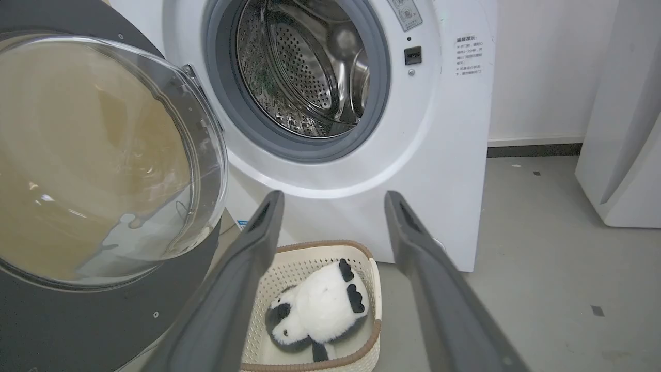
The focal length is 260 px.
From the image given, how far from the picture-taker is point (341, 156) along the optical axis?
0.489m

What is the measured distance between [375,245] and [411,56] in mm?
397

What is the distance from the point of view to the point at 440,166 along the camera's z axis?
41.4cm

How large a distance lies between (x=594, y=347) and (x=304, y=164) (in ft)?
2.016

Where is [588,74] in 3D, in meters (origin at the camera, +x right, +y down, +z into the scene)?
(0.714, -0.297, 0.659)

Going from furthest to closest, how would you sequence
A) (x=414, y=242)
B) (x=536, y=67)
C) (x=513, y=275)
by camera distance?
(x=536, y=67) > (x=513, y=275) > (x=414, y=242)

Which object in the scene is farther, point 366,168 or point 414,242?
point 366,168

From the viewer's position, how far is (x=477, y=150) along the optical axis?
0.380m

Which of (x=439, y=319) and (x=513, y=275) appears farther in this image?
(x=513, y=275)

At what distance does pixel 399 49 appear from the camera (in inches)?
13.79

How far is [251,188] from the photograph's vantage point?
60.6cm

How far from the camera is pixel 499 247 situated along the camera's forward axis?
1.998ft

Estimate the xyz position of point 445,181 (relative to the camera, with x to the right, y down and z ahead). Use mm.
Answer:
(197, -2, 428)

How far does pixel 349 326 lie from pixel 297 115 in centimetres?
59.4

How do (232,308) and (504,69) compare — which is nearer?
(232,308)

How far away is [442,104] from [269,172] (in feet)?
1.250

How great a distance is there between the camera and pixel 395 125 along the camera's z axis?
1.366 feet

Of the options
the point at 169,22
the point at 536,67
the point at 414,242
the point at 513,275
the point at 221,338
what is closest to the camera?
the point at 221,338

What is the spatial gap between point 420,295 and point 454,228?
1.530 feet

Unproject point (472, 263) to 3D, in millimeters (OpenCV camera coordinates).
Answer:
(303, 169, 528)

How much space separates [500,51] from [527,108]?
0.196 m

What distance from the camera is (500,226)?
657mm

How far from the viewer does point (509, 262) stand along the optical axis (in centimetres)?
57.1
